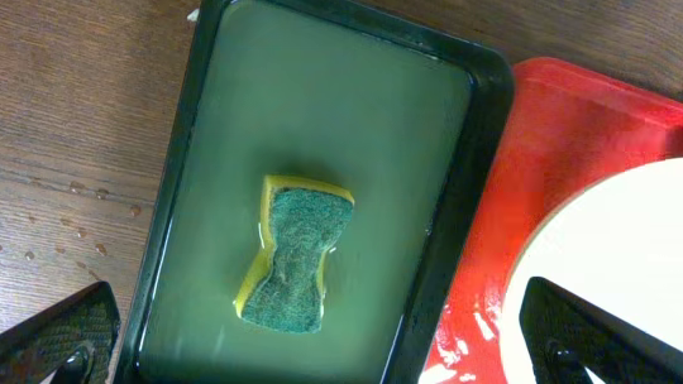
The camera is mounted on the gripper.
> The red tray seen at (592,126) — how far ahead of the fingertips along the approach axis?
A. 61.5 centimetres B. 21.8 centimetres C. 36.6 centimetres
B
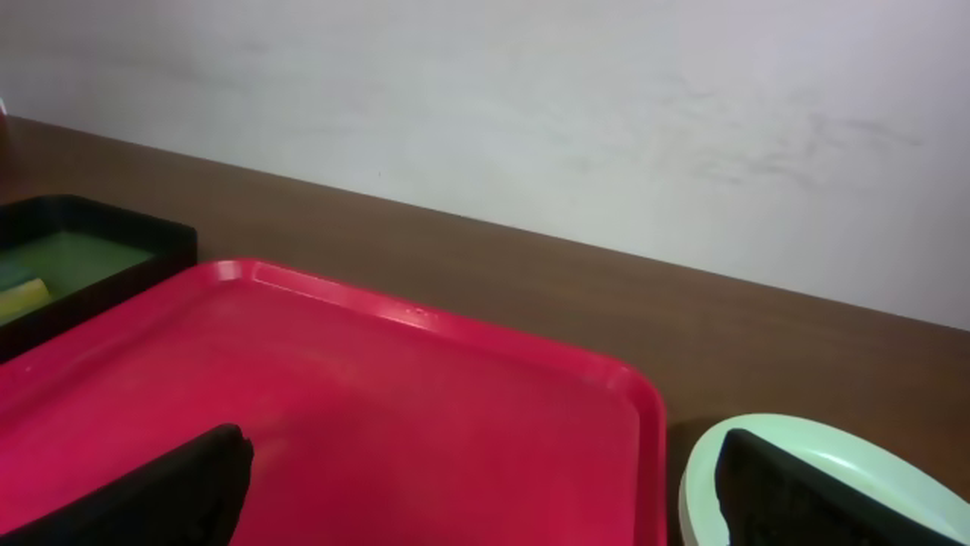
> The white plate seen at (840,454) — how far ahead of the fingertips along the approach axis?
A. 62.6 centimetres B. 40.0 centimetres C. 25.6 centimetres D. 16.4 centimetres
D
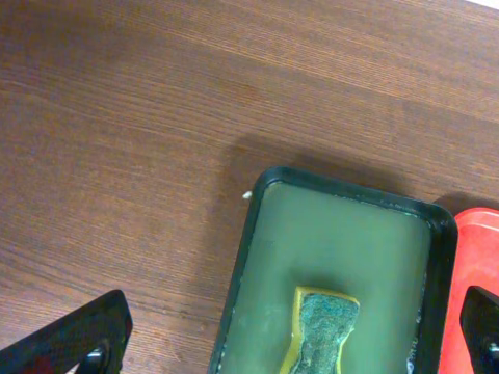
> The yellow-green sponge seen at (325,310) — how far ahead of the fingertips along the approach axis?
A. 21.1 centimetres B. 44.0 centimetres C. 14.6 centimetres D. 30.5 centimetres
C
